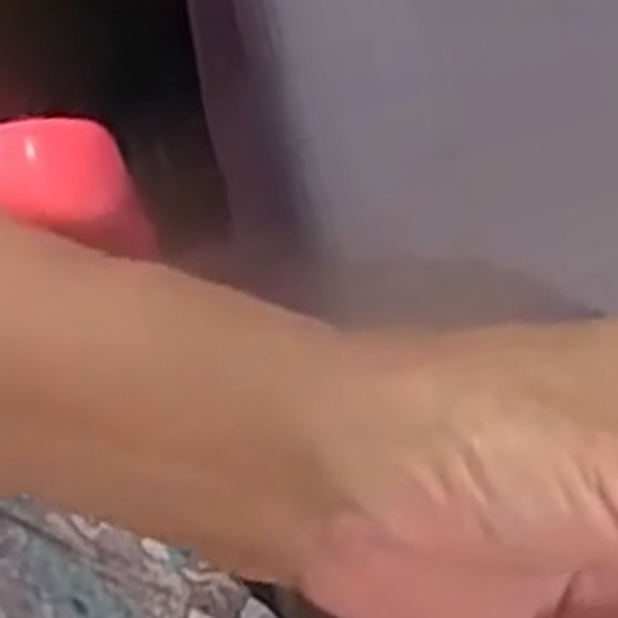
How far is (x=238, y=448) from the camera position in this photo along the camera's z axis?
0.25m

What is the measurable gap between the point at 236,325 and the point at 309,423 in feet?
0.09

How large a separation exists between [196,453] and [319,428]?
1.05 inches

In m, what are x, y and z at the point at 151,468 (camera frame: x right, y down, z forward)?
(-0.031, 0.031, 0.265)

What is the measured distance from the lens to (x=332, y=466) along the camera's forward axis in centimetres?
24.6

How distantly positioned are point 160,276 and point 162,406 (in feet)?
0.10

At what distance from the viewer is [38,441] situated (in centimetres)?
27.2

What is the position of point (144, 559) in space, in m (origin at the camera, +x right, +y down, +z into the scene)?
(-0.045, 0.069, 0.372)

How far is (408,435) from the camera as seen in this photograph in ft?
0.79

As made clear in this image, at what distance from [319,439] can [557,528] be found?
46 mm

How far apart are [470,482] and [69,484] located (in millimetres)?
86

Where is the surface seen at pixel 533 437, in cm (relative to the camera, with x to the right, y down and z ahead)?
(4.0, 2.3, 23.9)

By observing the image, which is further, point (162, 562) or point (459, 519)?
point (162, 562)

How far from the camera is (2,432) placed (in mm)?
276

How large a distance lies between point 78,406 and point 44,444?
16 mm

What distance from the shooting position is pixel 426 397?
9.53 inches

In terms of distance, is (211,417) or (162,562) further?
(162,562)

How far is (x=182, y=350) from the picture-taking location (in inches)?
10.22

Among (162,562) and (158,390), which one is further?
(162,562)

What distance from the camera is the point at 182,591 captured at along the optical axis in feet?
1.21

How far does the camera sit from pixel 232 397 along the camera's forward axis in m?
0.25
